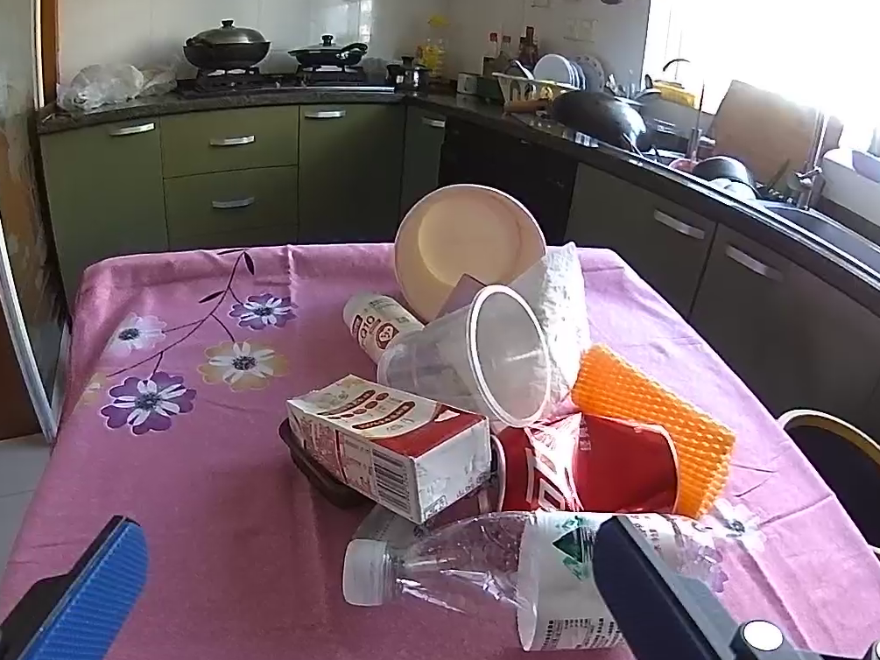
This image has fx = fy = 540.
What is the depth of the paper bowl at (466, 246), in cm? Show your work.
True size ~ 12.1 cm
Edge pixels: (395, 272), (527, 211)
Apparent size = sqrt((527 - 395)**2 + (272 - 211)**2) = 145 px
Distance from the camera = focal length * true size / apparent size = 540 * 12.1 / 145 = 45.1 cm
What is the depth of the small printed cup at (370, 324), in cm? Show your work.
True size ~ 4.4 cm
Edge pixels: (354, 338), (399, 302)
Apparent size = sqrt((399 - 354)**2 + (338 - 302)**2) = 58 px
Distance from the camera = focal length * true size / apparent size = 540 * 4.4 / 58 = 41.0 cm
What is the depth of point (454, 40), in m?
2.026
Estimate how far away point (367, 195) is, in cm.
189.0
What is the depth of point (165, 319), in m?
0.473
